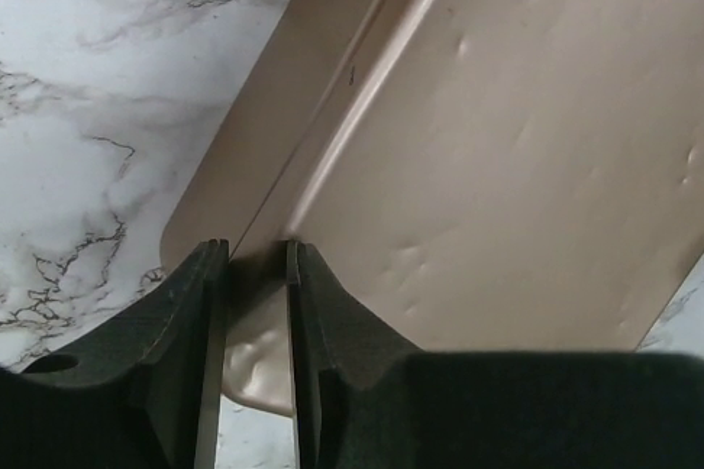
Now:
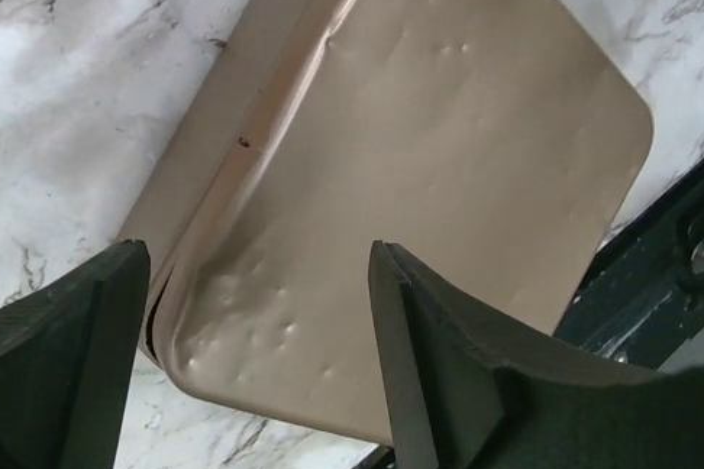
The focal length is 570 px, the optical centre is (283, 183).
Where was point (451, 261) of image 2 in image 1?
hidden
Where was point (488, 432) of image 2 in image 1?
on the gripper
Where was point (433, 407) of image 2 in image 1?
on the gripper
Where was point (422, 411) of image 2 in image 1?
on the gripper
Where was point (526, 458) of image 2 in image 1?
on the gripper
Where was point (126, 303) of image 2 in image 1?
on the gripper
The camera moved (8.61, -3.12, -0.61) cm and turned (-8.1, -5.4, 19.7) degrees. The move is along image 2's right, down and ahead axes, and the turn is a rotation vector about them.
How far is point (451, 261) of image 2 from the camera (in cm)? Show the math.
In image 1: hidden, so can't triangulate
Depth ≈ 21.8 cm
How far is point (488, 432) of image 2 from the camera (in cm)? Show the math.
In image 1: it moves with the camera, so can't triangulate
Depth ≈ 6.6 cm
